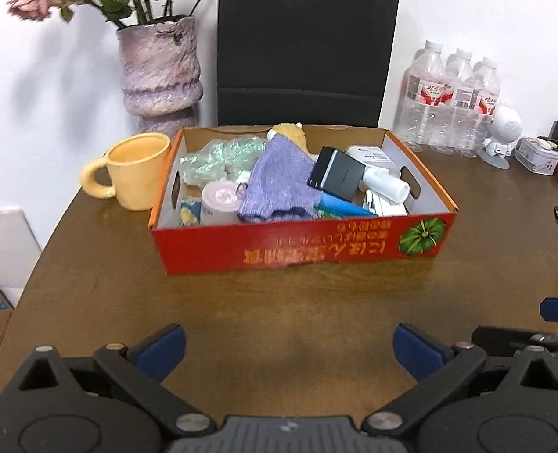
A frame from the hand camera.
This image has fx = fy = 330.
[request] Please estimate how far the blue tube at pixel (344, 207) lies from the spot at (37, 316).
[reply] 37.7 centimeters
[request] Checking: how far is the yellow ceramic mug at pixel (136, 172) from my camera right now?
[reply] 38.9 centimeters
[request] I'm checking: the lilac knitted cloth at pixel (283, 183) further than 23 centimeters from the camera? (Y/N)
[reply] Y
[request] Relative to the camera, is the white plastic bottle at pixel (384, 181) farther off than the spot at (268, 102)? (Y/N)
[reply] N
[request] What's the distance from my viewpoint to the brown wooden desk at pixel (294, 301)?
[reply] 32.0 centimeters
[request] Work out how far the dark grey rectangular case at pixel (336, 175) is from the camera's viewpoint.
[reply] 39.3 centimeters
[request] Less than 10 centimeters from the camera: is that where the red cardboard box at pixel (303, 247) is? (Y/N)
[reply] N
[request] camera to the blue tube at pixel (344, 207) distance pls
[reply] 37.1 centimeters
